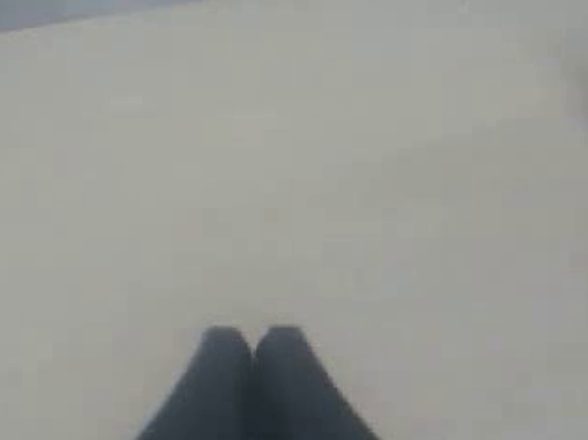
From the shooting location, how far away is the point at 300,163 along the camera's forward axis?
0.476 meters

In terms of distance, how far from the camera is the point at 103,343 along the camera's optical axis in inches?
15.10

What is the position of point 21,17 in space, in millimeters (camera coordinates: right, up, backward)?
(-212, 157, -704)

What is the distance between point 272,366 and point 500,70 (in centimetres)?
46.0

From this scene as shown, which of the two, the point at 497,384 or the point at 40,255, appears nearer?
the point at 497,384

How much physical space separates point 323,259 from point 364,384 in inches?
2.98

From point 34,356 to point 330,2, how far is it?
13.59 inches

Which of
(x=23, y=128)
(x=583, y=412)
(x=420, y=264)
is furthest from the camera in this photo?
(x=23, y=128)

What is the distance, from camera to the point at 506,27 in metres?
0.575

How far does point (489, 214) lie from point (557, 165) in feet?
0.171

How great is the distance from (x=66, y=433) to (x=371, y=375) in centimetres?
11.7

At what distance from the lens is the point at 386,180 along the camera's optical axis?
0.458 m

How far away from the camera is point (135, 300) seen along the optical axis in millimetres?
403

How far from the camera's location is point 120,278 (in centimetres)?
41.6

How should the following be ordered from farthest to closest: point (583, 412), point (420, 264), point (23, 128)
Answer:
point (23, 128), point (420, 264), point (583, 412)

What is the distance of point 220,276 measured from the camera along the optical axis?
411mm

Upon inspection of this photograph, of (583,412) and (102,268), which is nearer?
(583,412)

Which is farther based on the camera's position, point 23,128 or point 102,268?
point 23,128

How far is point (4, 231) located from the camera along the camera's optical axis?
1.478ft

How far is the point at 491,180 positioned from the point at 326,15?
0.690ft

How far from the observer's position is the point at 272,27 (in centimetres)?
60.4

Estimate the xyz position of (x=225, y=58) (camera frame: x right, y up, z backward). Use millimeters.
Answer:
(-43, 101, -574)

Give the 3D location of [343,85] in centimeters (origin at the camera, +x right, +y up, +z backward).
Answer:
(2.9, 7.9, -53.6)
